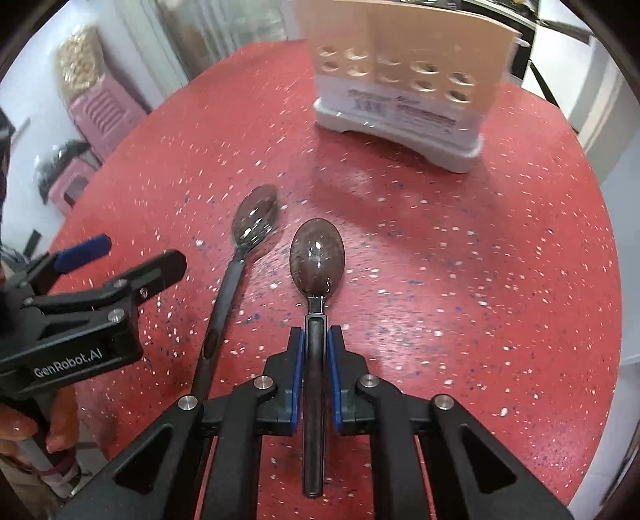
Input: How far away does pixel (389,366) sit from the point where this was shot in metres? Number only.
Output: 0.12
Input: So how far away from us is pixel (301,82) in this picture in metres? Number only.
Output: 0.24
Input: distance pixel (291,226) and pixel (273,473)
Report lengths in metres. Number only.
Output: 0.15
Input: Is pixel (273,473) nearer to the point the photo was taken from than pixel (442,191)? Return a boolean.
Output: true
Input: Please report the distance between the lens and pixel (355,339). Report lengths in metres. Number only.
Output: 0.12
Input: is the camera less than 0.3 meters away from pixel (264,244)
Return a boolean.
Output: true
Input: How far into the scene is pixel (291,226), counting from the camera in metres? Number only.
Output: 0.16
